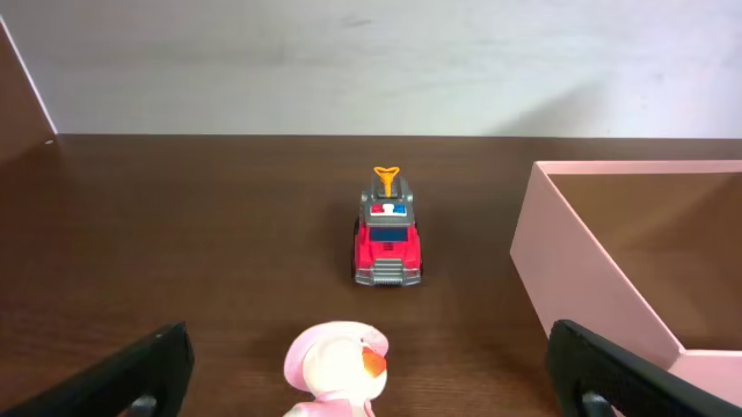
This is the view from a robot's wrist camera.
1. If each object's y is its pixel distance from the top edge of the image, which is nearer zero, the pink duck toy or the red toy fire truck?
the red toy fire truck
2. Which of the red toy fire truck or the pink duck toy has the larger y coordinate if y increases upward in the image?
the red toy fire truck
